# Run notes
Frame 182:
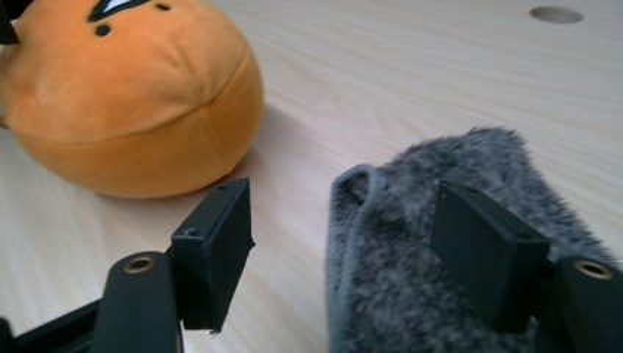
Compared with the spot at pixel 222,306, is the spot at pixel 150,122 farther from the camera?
yes
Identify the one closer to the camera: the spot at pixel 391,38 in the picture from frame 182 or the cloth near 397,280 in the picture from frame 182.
the cloth near 397,280 in the picture from frame 182
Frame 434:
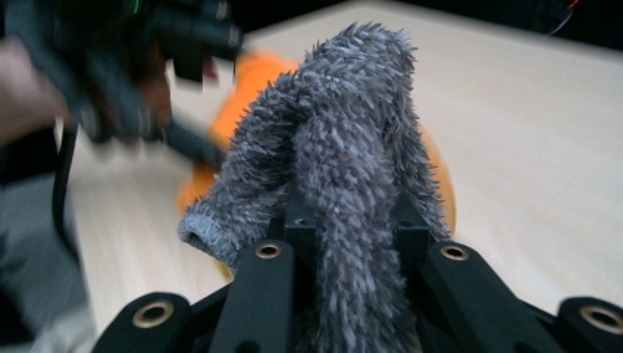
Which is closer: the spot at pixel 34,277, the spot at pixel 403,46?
the spot at pixel 403,46
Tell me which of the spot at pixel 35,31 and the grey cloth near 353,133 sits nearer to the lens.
the grey cloth near 353,133
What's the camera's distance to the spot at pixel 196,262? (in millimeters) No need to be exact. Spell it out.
two hundred thirty-two millimetres
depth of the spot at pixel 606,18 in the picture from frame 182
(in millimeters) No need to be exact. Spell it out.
three hundred twenty-nine millimetres
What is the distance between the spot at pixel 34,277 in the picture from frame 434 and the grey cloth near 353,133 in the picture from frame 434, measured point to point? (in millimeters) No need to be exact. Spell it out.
one thousand three hundred seventy-five millimetres
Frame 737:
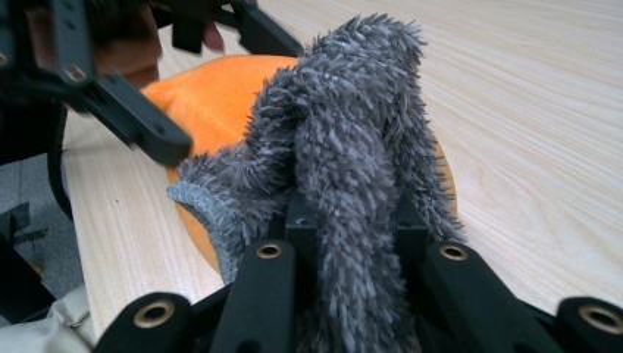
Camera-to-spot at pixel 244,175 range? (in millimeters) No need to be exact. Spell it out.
ninety-two millimetres
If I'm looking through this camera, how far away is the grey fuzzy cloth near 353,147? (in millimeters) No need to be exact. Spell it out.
seventy-six millimetres
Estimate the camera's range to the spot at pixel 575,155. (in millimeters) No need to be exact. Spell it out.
two hundred sixteen millimetres
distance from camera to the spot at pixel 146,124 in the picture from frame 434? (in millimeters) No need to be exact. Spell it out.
one hundred forty-five millimetres
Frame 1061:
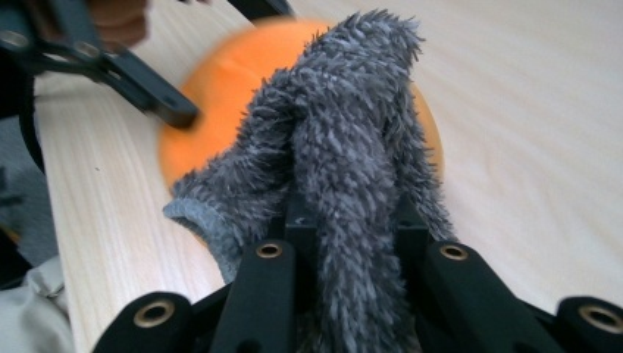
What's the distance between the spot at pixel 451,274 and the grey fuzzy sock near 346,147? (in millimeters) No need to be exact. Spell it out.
thirty-five millimetres
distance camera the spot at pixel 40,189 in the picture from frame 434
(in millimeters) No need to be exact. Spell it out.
one thousand three hundred eighty-four millimetres
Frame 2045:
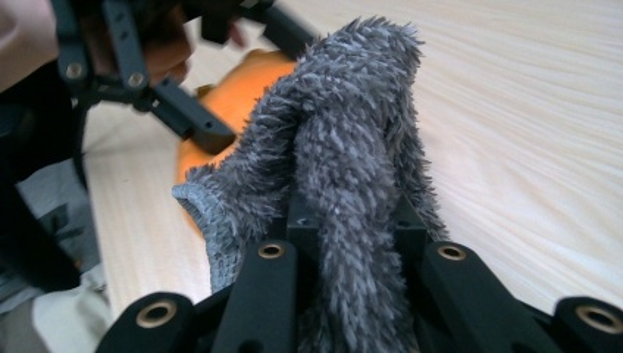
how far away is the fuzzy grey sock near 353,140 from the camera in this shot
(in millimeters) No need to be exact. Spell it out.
seventy-five millimetres
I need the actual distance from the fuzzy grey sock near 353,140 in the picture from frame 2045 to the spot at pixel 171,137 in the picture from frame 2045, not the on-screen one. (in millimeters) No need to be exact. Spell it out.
two hundred eighty-three millimetres
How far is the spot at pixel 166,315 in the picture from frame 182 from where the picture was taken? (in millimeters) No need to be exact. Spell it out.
fifty-one millimetres
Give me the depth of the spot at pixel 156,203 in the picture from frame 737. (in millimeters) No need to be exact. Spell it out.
two hundred thirty-seven millimetres
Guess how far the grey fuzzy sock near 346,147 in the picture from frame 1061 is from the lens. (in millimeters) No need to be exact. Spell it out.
seventy-five millimetres
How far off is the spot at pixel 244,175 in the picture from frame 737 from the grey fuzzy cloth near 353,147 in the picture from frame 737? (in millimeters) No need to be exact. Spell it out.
thirty-four millimetres
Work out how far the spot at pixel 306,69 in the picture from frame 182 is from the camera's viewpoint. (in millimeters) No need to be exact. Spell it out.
two hundred ninety-four millimetres
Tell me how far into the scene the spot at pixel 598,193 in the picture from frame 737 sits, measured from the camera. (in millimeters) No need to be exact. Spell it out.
one hundred ninety-four millimetres
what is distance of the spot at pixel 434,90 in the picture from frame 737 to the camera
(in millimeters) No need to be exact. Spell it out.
two hundred eighty-five millimetres
